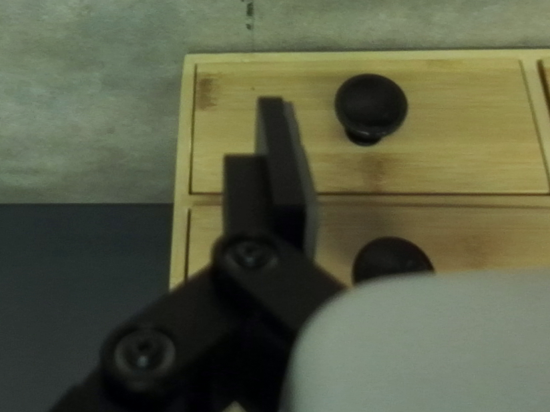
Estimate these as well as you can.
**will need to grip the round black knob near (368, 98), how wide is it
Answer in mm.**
The round black knob near (368, 98) has a width of 31 mm.

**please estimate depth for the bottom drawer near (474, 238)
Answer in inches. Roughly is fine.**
The bottom drawer near (474, 238) sits 11 in from the camera.

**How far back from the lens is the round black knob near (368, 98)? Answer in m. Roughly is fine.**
The camera is separated from the round black knob near (368, 98) by 0.30 m.

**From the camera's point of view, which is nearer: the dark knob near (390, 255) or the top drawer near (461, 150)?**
Looking at the dark knob near (390, 255) and the top drawer near (461, 150), the camera sits closer to the dark knob.

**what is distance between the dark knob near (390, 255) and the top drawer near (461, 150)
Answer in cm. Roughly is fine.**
distance from the dark knob near (390, 255) to the top drawer near (461, 150) is roughly 7 cm

